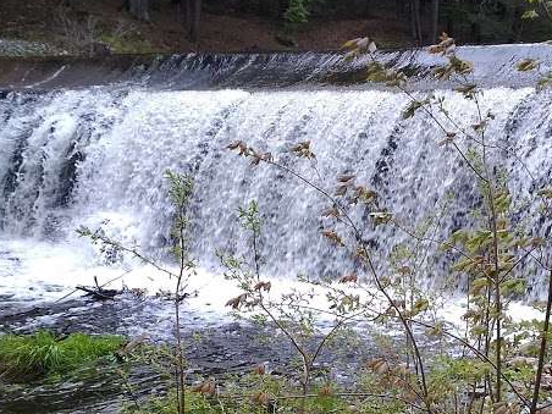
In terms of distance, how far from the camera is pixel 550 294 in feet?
7.42

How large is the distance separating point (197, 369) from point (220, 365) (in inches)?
15.2

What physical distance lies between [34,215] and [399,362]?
10800mm

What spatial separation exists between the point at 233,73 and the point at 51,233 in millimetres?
4201

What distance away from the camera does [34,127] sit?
14.4 meters

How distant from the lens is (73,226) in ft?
40.3

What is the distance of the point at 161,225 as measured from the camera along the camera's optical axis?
11.8m

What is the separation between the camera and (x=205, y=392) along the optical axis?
123 inches

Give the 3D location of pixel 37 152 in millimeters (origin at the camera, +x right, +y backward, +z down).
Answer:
(-3473, -13939, -775)

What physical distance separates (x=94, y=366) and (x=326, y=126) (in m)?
4.70

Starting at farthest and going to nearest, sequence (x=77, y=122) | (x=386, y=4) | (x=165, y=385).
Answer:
(x=386, y=4)
(x=77, y=122)
(x=165, y=385)

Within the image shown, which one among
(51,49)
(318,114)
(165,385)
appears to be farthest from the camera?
(51,49)

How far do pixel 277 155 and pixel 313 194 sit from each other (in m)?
0.97

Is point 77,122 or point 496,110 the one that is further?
point 77,122

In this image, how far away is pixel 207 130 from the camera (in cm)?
1222

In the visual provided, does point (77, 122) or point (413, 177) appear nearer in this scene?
point (413, 177)

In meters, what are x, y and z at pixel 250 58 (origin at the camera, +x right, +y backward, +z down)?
(-0.39, -15.91, -2.51)

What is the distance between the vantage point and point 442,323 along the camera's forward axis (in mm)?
2787

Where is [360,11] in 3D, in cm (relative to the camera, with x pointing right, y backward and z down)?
(269, -2881, -605)

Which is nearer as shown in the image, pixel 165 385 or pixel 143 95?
pixel 165 385

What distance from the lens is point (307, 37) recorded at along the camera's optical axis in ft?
87.7

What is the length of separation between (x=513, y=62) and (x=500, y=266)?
9.66m

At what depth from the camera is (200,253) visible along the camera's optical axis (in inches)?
435
